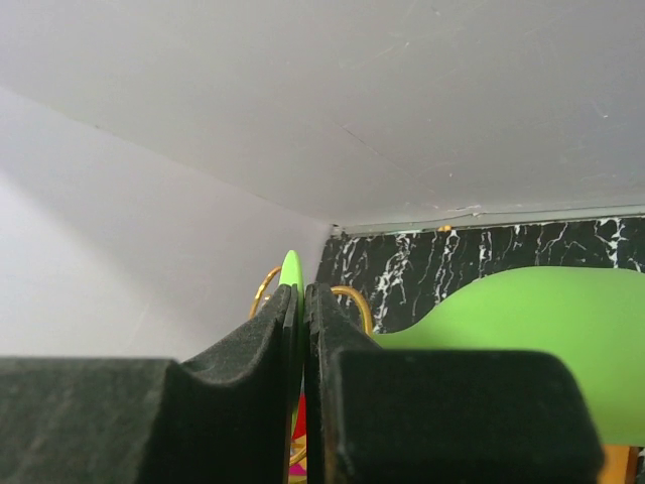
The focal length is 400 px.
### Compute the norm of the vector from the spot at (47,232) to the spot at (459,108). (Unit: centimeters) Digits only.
68.8

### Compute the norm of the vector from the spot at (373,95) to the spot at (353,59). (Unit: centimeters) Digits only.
4.9

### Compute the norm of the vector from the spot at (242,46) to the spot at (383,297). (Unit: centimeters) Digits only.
44.8

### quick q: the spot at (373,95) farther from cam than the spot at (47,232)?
Nope

